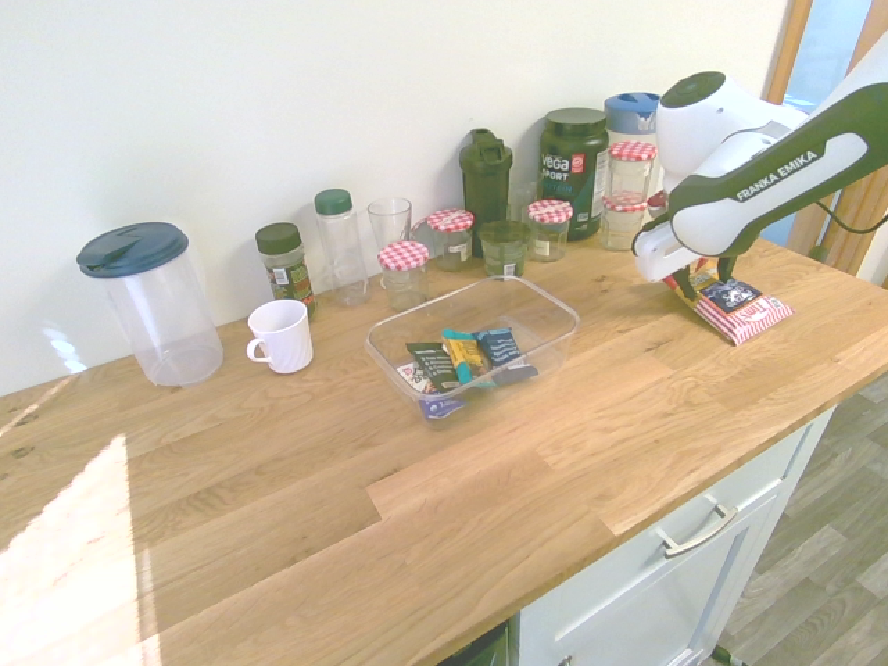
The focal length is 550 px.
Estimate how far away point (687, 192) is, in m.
0.556
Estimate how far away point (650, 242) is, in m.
0.724
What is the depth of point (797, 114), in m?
0.553
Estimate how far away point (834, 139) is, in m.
0.419
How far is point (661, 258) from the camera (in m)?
0.742
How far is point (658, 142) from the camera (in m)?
0.645
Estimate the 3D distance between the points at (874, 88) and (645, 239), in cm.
34.7
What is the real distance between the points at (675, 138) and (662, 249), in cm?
16.1
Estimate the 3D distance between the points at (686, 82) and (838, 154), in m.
0.232
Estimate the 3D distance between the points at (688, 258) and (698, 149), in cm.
18.7
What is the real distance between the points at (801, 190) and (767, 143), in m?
0.109
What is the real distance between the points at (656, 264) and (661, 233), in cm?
4.5
